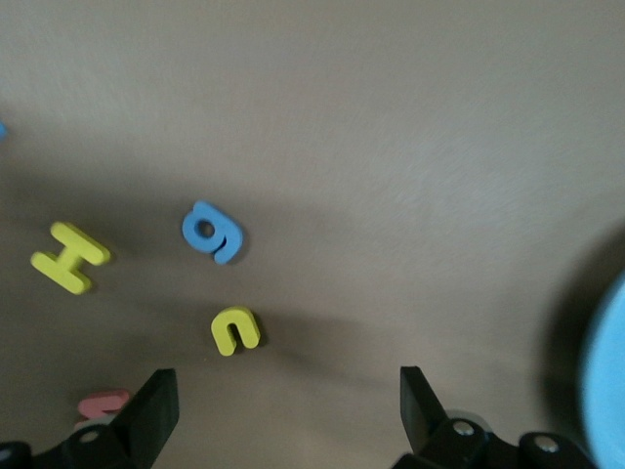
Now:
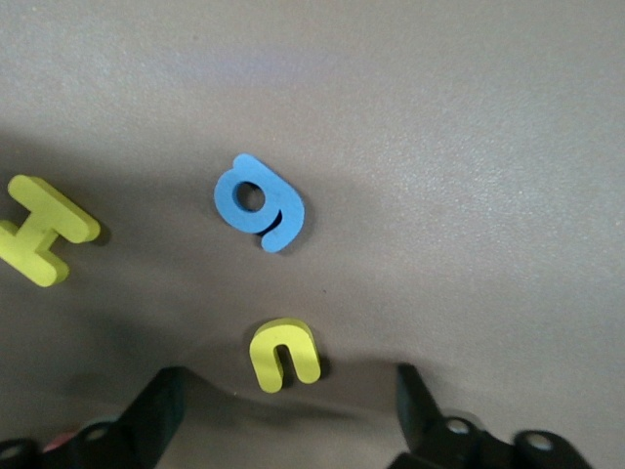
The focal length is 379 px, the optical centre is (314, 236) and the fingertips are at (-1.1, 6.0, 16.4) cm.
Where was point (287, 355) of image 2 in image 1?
[236, 330]
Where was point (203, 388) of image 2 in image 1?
[182, 356]
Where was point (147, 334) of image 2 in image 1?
[145, 322]
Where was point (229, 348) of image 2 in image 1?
[198, 327]
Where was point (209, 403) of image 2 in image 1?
[187, 366]
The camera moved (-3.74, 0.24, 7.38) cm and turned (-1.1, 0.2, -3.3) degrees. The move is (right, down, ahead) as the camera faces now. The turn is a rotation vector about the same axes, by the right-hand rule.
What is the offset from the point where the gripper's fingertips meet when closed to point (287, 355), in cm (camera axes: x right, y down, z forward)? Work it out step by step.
Match in image 1: (236, 330)
Lens distortion: small
With the camera's turn undone = (236, 330) rotated by (1.1, -0.2, 3.3) degrees = (230, 318)
Parallax in x = 230 - 287 = -57 px
Pixels from centre = 230 - 314 = -84 px
Depth = (focal length × move right - pixels from centre × move ahead) / parallax = (379 × (-3.74) - (-84) × 7.38) / (-57) = (-1417.46 - (-619.92)) / (-57) = -797.54 / (-57) = 14.0 cm
Right of the camera = (x - centre x) × depth / focal length = (287 - 314) × 14.0 / 379 = -1.0 cm
Down from the camera = (y - centre y) × depth / focal length = (355 - 236) × 14.0 / 379 = 4.4 cm
From the fingertips = (right, down, depth) - fingertips = (-1.0, 4.4, 14.0) - (-1.1, 6.0, 16.4) = (0.1, -1.6, -2.4) cm
If I closed now, would that point be between the fingertips? no
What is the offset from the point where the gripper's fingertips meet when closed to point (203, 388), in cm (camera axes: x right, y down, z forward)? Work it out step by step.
Match in image 1: (182, 356)
Lens distortion: small
With the camera's turn undone = (182, 356) rotated by (1.1, -0.2, 3.3) degrees = (175, 340)
Parallax in y = 340 - 388 = -48 px
Pixels from centre = 340 - 236 = 104 px
Depth = (focal length × move down - pixels from centre × move ahead) / parallax = (379 × 0.24 - 104 × 7.38) / (-48) = (90.96 - 767.52) / (-48) = -676.56 / (-48) = 14.1 cm
Right of the camera = (x - centre x) × depth / focal length = (203 - 314) × 14.1 / 379 = -4.1 cm
Down from the camera = (y - centre y) × depth / focal length = (388 - 236) × 14.1 / 379 = 5.7 cm
From the fingertips = (right, down, depth) - fingertips = (-4.1, 5.7, 14.1) - (-1.1, 6.0, 16.4) = (-3.0, -0.3, -2.3) cm
If I closed now, would that point be between the fingertips? maybe
